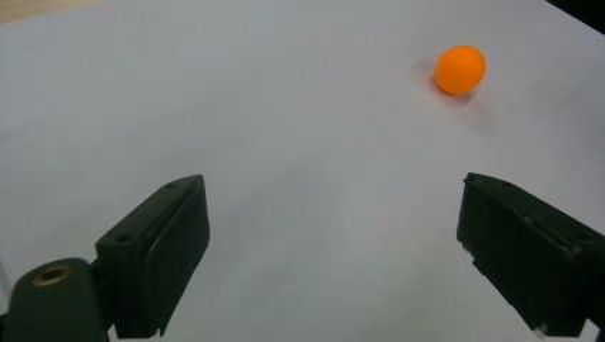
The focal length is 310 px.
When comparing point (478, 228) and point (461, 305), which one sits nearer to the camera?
point (478, 228)

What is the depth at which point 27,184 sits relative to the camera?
0.178 metres

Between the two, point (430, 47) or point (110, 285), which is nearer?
point (110, 285)

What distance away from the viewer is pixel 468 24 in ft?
1.120

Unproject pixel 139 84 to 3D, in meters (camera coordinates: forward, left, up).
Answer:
(0.227, 0.121, 0.064)

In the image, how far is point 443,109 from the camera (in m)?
0.266

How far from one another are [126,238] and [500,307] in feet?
0.689

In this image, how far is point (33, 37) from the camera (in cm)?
23.3

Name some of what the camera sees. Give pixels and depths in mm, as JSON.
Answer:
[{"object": "small orange ball", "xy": [460, 69], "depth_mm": 252}]

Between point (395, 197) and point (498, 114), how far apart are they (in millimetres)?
143

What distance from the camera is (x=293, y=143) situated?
0.731ft

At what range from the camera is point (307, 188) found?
8.12 inches

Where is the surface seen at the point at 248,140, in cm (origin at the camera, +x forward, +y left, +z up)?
(21.8, 3.8, 2.2)

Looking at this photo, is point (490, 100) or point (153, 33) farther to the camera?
point (490, 100)

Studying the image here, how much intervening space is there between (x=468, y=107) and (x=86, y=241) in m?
0.300

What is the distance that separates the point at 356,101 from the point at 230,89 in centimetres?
10.1

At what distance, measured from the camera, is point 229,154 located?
0.210 m

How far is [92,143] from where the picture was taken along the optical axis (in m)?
0.198
